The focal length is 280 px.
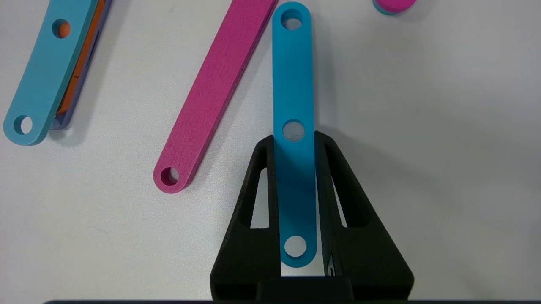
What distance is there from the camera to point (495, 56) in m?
0.127

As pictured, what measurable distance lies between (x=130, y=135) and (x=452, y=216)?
16.3cm

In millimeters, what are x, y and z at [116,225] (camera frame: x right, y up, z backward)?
(-81, -36, -142)

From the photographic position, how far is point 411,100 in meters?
0.130

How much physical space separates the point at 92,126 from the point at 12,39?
0.063 m

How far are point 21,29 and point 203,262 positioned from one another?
15.5 cm

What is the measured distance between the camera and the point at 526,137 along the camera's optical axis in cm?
12.6

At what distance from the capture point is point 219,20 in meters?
0.136

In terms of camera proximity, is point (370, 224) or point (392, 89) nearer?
point (370, 224)

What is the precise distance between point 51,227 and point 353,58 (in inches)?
7.03

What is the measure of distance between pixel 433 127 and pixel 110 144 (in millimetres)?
160

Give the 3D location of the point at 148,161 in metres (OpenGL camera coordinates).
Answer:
(-0.063, -0.003, -0.140)

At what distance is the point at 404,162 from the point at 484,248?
0.054 m

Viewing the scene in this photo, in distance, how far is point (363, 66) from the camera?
13.1 cm

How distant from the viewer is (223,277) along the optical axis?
0.235 feet

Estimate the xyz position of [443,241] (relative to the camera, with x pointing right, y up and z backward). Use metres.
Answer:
(0.081, -0.041, -0.129)

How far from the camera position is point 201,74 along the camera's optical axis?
130 millimetres

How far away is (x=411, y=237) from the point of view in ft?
0.428

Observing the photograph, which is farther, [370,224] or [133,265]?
[133,265]

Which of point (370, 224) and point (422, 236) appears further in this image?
point (422, 236)

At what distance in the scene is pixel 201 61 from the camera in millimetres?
137
